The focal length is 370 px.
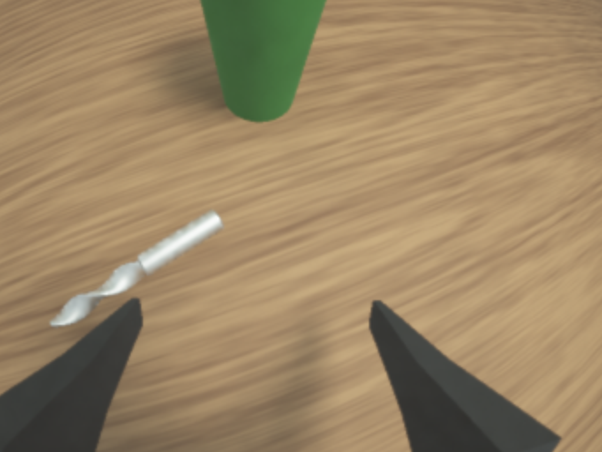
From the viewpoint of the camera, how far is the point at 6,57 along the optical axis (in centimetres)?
22.8

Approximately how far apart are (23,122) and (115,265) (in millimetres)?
140

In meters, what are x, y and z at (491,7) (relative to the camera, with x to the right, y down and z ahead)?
(0.218, -0.236, 0.327)

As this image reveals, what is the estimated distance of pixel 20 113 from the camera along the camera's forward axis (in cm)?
21.0

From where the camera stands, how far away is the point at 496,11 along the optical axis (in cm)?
32.6

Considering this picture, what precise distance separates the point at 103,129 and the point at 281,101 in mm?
118

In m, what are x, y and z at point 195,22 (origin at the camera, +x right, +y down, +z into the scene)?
(-0.079, -0.164, 0.257)

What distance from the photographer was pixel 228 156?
0.717ft

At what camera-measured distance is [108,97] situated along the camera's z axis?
223mm

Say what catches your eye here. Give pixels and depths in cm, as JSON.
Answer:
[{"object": "cup", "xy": [262, 18], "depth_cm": 14.1}]

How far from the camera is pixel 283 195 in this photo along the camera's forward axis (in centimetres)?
21.5

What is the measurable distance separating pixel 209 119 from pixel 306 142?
0.064 m

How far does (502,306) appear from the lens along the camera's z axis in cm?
21.1

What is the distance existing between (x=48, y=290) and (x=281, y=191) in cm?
14.9

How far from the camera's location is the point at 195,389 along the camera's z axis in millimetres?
172
